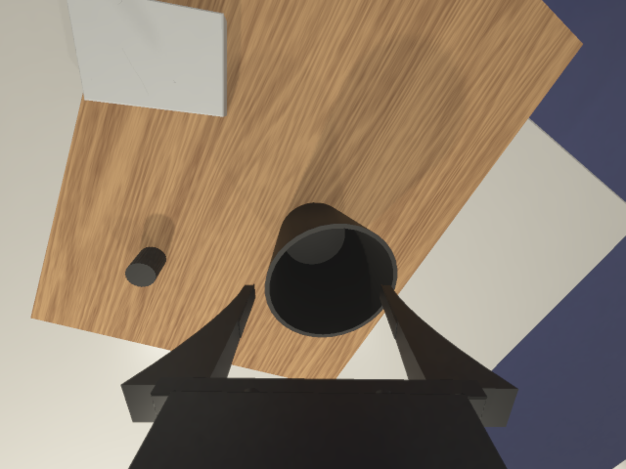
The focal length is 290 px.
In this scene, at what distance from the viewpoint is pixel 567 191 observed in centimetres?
28.6

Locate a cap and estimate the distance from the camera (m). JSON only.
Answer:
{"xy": [146, 267], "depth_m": 0.219}

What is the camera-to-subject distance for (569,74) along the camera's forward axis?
3.755 ft

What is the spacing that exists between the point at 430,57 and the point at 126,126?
22.7cm

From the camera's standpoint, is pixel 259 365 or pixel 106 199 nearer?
pixel 106 199

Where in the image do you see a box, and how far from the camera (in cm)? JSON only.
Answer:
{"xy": [151, 55], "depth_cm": 17.0}

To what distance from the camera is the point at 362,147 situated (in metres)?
0.23

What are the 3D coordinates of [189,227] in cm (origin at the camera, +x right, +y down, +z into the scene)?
(-10.4, -0.6, 23.9)

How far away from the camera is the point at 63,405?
29.8 centimetres

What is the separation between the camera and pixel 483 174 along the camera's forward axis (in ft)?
0.86

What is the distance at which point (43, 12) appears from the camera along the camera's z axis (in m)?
0.17

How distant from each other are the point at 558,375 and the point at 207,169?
280.7 centimetres

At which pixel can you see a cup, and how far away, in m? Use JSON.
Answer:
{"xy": [327, 273], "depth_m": 0.257}

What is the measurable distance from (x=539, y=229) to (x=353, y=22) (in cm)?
27.3

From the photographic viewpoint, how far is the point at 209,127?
0.21 meters

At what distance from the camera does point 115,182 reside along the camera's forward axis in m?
0.21

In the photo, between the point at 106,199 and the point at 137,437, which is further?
the point at 137,437

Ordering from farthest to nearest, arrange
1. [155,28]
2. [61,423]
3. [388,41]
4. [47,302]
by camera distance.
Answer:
[61,423]
[47,302]
[388,41]
[155,28]

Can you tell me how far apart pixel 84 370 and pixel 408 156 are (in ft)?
1.22

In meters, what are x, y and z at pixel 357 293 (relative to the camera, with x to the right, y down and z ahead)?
(0.035, 0.047, 0.226)
